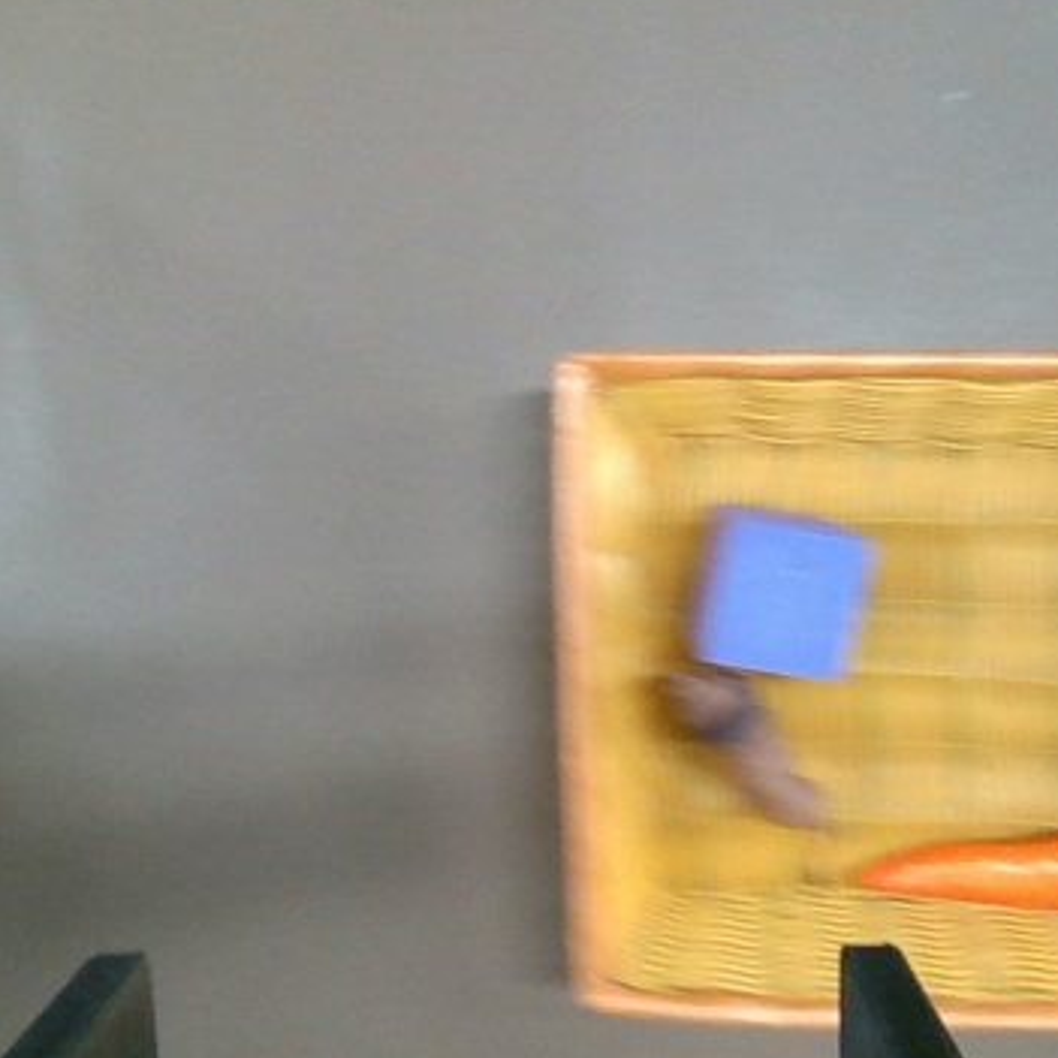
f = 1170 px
To shove the brown basket seen at (1038, 634) toward the middle of the image, which side of it do you press on, right or left?
=> Right
Does the block seen at (785, 589) fall inside the left half of the frame?
=> No
